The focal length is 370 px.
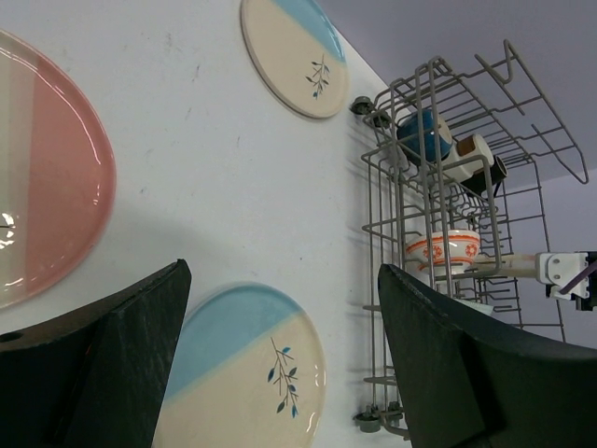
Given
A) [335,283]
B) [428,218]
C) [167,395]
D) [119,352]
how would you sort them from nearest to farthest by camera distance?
[119,352], [167,395], [428,218], [335,283]

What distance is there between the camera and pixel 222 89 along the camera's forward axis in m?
0.418

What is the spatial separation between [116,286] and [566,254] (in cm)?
53.0

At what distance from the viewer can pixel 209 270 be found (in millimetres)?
364

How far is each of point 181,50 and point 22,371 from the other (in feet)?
1.308

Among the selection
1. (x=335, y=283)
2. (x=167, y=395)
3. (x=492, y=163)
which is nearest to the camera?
(x=167, y=395)

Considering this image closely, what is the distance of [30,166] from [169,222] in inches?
4.55

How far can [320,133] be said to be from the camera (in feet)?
1.746

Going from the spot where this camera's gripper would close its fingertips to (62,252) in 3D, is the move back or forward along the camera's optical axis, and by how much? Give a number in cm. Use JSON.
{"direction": "forward", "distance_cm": 12.3}

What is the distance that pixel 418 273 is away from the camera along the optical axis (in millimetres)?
597

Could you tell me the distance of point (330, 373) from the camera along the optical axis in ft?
1.503

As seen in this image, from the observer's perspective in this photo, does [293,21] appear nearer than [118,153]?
No

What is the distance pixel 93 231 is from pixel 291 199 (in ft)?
0.776

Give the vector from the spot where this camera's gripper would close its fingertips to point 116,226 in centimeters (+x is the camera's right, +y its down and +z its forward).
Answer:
(-14.8, -1.8, 16.0)

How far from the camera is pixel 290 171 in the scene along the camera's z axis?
1.549 feet

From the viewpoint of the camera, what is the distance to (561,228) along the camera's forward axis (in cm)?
84.6

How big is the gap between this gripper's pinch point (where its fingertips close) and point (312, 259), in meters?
0.325

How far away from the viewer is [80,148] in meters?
0.294

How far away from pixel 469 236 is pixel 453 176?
18.6 cm

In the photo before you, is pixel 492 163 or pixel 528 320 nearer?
pixel 492 163

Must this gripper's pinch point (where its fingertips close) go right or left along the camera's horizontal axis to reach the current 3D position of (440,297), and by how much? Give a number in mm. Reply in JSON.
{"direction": "right", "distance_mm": 47}

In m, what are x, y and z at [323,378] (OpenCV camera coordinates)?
(0.031, 0.182, 0.436)

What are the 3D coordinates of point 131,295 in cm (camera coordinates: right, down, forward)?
(-4.8, 2.0, 10.5)

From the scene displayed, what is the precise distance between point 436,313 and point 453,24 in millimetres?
638

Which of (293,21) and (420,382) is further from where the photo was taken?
(293,21)

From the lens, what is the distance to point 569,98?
67.2 centimetres

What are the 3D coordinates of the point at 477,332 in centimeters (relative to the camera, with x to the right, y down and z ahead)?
(3.9, 2.3, 7.8)
